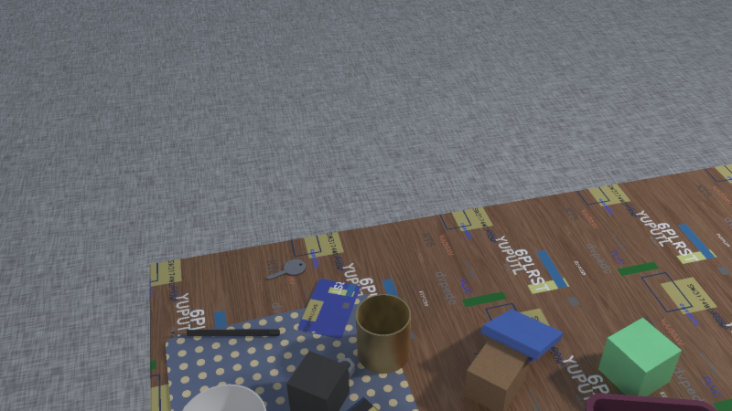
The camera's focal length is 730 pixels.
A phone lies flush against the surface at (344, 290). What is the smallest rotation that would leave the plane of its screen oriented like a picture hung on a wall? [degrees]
90
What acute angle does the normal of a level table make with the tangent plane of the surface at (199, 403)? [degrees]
26
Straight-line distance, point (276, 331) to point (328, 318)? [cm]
6.3
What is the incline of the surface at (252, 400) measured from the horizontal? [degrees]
63
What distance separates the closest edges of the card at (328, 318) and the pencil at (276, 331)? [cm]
2.1
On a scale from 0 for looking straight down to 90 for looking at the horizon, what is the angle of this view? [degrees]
50
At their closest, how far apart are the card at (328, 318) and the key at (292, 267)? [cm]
2.7
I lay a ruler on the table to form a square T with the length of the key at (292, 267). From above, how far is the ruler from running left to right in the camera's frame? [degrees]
43
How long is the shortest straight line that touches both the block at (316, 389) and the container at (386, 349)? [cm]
3.6
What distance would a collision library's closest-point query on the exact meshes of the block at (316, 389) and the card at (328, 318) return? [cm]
6.0
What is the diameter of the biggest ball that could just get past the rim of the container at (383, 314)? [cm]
5.7
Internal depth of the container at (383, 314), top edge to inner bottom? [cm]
5.9
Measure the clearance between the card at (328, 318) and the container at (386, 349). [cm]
2.4
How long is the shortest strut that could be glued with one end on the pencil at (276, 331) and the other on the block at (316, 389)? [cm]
7.1
